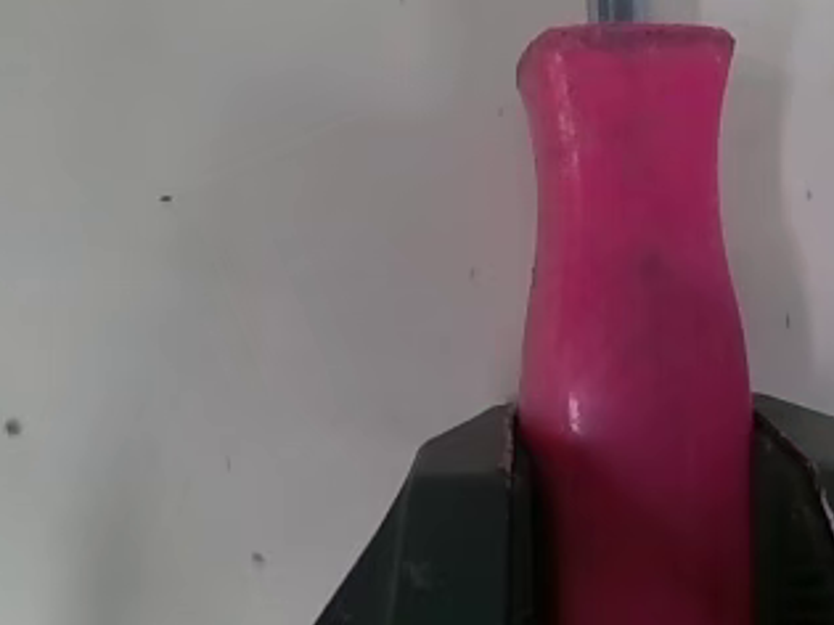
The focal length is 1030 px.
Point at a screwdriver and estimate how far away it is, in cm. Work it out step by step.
Pixel: (628, 192)
Edges: (523, 353), (743, 347)
Span in the image = √((743 − 523)² + (353 − 347)²) = 220 px
True span ≈ 1.9 cm
Depth = focal length × true span ÷ span in the image = 1030 × 1.9 ÷ 220 = 8.9 cm
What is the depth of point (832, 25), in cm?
10.0
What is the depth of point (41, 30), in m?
0.092
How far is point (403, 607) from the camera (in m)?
0.066
